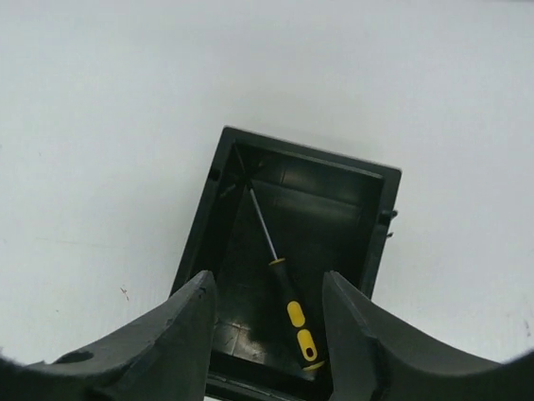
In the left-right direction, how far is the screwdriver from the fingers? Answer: Right: 2.8 cm.
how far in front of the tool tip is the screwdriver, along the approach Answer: Approximately 3.5 cm.
